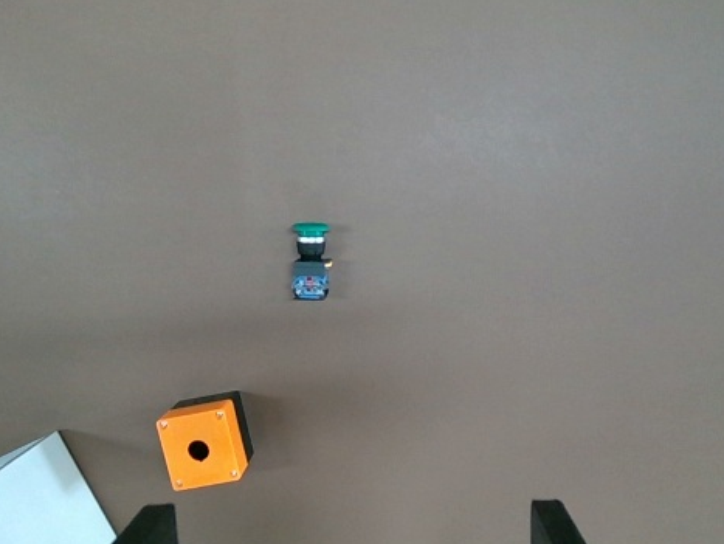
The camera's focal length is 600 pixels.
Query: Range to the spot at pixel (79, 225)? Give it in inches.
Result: Roughly 25.9in
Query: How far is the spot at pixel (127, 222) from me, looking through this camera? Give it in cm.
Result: Roughly 65.6cm
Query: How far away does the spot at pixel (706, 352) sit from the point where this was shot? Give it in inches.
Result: Roughly 25.0in
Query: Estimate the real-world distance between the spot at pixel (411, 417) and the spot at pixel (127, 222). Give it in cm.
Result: Roughly 37.3cm
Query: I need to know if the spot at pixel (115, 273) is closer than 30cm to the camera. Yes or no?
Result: No
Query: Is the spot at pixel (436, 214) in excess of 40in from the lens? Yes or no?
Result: No
